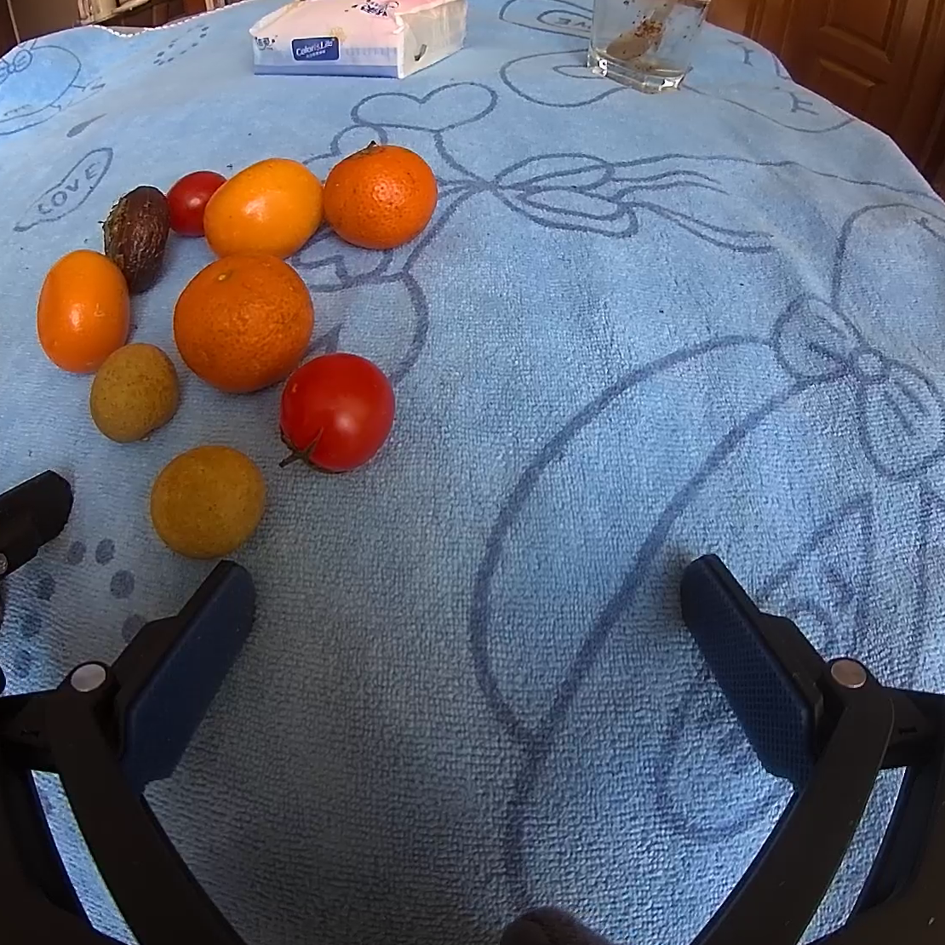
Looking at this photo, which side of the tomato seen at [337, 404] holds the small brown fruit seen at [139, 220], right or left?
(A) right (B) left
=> B
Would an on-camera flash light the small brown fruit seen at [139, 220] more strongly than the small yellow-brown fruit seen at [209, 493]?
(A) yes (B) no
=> B
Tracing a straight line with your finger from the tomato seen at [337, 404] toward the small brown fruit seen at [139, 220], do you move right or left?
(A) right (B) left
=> B
